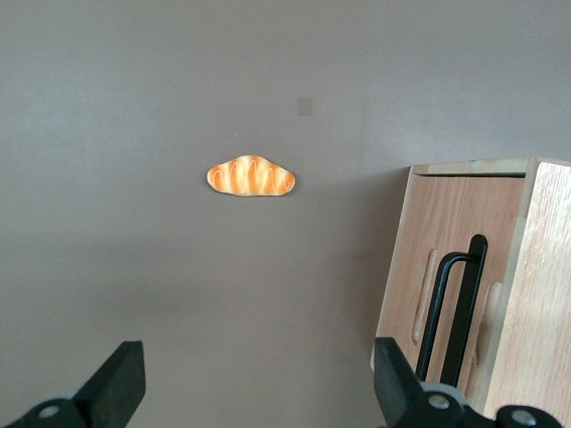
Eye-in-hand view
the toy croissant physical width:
6.2 cm.
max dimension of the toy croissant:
13.5 cm.
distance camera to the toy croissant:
59.3 cm.
